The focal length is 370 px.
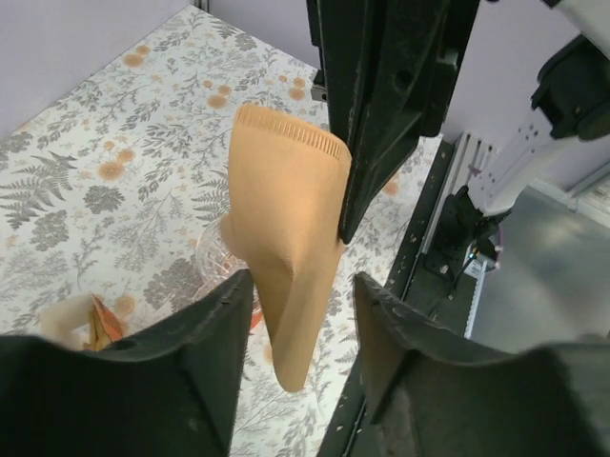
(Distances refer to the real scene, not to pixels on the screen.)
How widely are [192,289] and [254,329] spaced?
0.116 m

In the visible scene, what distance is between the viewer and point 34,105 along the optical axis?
65.8cm

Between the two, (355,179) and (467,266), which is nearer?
(355,179)

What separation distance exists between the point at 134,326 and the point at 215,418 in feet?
1.677

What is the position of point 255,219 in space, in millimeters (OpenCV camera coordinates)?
(-19, -5, 139)

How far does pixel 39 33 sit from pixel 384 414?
779 mm

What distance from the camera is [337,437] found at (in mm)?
531

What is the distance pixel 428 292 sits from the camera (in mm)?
669

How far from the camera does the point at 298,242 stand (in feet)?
0.472

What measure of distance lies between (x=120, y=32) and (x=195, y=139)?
0.288 m

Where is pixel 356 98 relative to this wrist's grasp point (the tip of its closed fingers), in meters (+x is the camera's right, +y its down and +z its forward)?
(0.024, -0.078, 0.012)

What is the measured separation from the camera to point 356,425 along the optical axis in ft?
1.785

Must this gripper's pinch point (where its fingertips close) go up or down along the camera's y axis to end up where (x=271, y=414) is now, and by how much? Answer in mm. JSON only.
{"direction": "down", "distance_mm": 240}

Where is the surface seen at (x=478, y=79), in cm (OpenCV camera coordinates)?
(37.2, -32.9, 79.4)

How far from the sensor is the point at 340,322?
24.08 inches

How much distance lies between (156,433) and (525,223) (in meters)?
0.903

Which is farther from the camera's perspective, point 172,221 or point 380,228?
point 380,228

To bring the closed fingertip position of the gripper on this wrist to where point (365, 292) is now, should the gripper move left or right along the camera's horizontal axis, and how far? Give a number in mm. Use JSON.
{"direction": "right", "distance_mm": 21}

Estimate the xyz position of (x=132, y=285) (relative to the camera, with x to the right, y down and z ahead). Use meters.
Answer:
(-0.267, 0.082, 0.567)

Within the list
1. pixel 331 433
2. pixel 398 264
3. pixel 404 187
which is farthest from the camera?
pixel 404 187

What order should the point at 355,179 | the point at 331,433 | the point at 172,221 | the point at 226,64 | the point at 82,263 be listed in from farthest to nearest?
the point at 226,64 > the point at 172,221 > the point at 82,263 > the point at 331,433 > the point at 355,179

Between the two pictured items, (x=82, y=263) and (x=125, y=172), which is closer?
(x=82, y=263)

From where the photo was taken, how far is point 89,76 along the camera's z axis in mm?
739

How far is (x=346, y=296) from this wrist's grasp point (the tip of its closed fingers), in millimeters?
500

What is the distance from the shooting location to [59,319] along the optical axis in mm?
411

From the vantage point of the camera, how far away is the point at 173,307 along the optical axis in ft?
1.853

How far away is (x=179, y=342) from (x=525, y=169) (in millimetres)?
545
